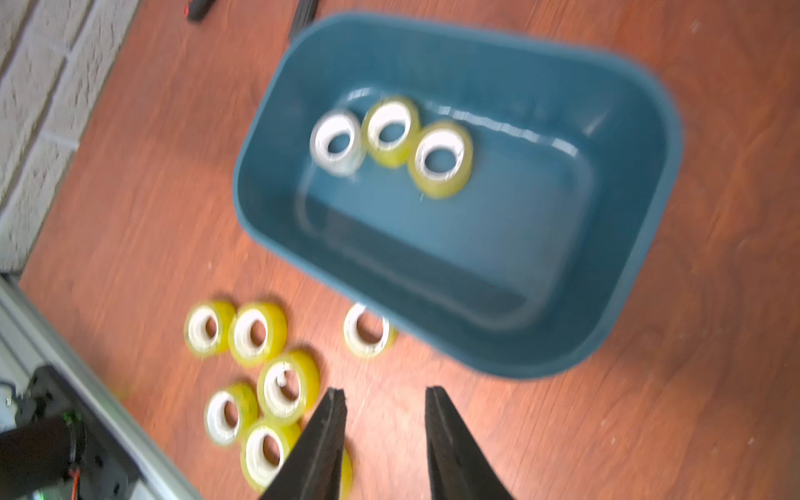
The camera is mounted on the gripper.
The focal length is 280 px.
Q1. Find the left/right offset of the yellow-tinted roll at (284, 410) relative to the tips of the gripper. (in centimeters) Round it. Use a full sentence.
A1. Relative to the jaws, the side-to-side position of the yellow-tinted roll at (284, 410) is 9 centimeters left.

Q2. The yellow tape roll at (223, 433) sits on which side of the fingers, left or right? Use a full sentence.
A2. To line up with the yellow tape roll at (223, 433), the gripper must shift left.

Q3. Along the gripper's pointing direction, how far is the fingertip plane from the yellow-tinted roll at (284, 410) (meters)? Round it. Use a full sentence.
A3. Ignoring sideways offset, the yellow-tinted roll at (284, 410) is ahead of the fingertips along the approach axis by 0.08 meters.

